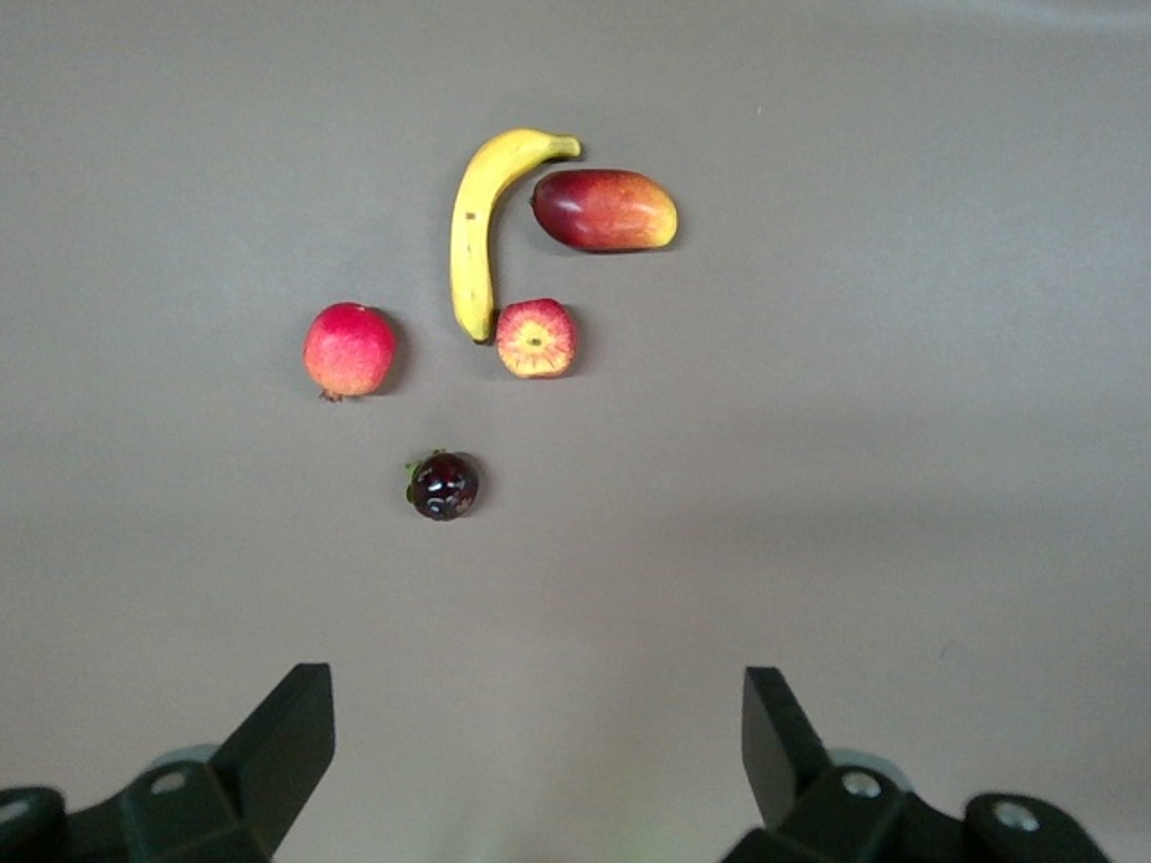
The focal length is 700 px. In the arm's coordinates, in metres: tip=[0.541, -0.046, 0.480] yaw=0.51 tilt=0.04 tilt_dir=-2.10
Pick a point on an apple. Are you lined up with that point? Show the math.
Apple: pixel (536, 337)
Going straight down, the gripper lands at: (587, 450)
Error right in the image ≈ -0.038 m
Error up in the image ≈ 0.102 m
Image right, in the arm's axes = (cos(yaw), sin(yaw)) = (cos(0.51), sin(0.51)) = (0.873, 0.488)
Image up, in the arm's axes = (-sin(yaw), cos(yaw)) = (-0.488, 0.873)
Move = error right × image right + error up × image up = -0.038 × (0.873, 0.488) + 0.102 × (-0.488, 0.873) = (-0.083, 0.071) m
New position = tip + move = (0.541, -0.046) + (-0.083, 0.071) = (0.458, 0.025) m
Length of the move = √((-0.083)² + 0.071²) = 0.109 m
Lined up (within 0.02 m)? 0.109 ≥ 0.02, so no
